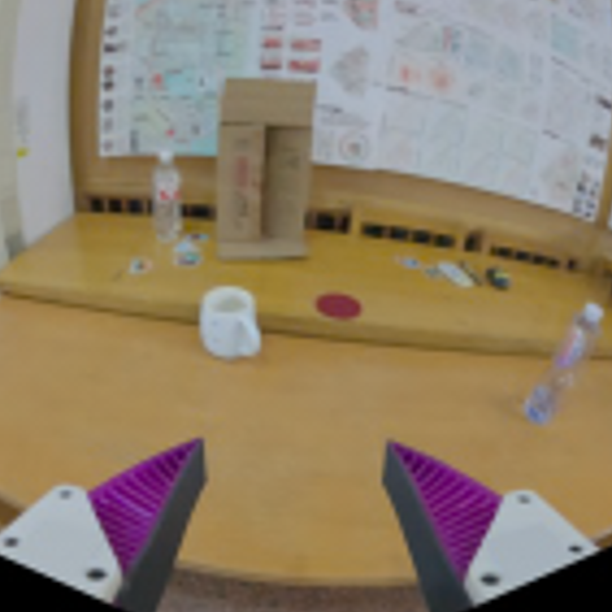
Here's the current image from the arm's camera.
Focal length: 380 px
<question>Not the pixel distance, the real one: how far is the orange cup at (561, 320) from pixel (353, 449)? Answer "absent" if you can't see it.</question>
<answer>absent</answer>
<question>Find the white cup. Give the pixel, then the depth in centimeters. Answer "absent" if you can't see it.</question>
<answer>(232, 323), 58.6 centimeters</answer>
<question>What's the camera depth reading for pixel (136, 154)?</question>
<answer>100.3 centimeters</answer>
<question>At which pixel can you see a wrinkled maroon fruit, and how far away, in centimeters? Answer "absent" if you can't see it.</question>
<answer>absent</answer>
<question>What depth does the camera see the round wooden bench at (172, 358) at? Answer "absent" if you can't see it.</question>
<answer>absent</answer>
